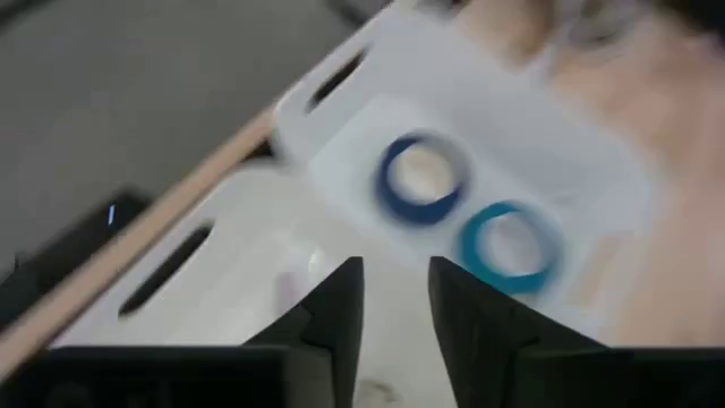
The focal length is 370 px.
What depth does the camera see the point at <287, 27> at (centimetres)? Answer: About 132.4 cm from the camera.
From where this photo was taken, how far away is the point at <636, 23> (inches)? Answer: 14.9 in, roughly.
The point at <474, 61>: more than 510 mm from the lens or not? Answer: No.
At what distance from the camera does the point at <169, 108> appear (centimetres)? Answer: Looks like 114.6 cm.
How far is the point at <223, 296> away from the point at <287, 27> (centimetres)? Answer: About 132.4 cm, straight-line.
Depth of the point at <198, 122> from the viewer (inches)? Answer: Its depth is about 45.2 in.
